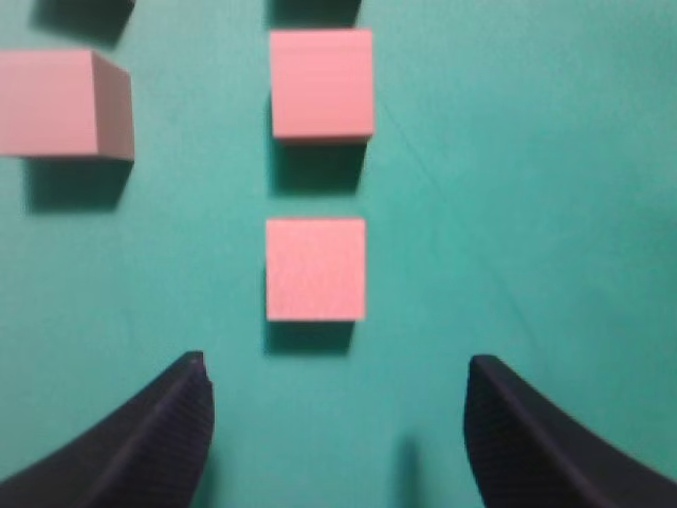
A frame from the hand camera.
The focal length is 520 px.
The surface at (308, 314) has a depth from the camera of 0.162 m.
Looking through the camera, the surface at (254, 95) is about 0.183 m away.
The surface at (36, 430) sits 0.192 m from the camera.
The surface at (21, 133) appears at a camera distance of 0.155 m.
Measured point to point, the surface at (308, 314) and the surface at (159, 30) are 0.112 m apart.
